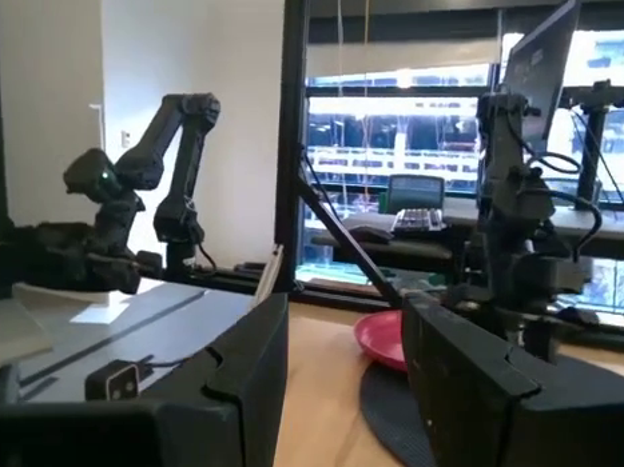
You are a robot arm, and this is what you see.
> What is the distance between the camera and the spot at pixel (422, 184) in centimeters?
309.8 cm
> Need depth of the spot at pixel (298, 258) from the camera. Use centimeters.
82.2 cm
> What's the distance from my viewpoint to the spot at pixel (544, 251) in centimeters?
52.3 cm
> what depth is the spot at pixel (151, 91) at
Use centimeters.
248.5 cm
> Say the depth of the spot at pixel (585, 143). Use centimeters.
137.7 cm
